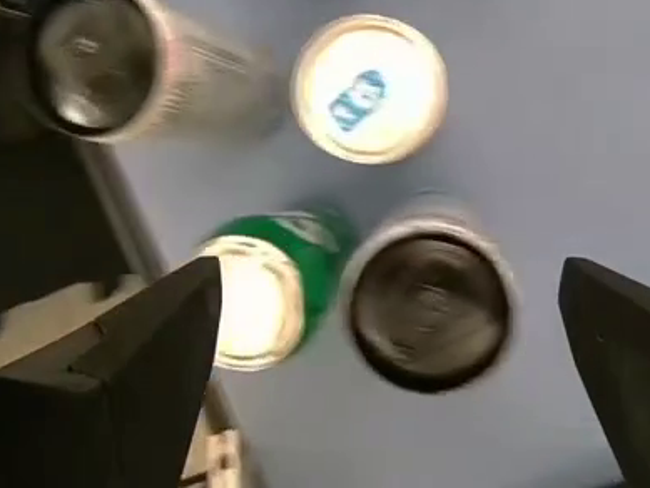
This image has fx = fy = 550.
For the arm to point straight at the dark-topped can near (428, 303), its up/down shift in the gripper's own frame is 39 mm down.
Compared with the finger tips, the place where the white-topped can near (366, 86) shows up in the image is higher.
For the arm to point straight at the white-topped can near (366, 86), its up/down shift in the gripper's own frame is 22 mm up.
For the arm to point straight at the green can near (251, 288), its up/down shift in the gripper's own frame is 54 mm down.
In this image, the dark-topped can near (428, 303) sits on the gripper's right.
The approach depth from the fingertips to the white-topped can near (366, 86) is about 97 mm.
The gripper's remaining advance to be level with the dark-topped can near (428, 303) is 53 mm.
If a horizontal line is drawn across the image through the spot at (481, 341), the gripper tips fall above it.
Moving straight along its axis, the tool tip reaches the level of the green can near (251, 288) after 88 mm.
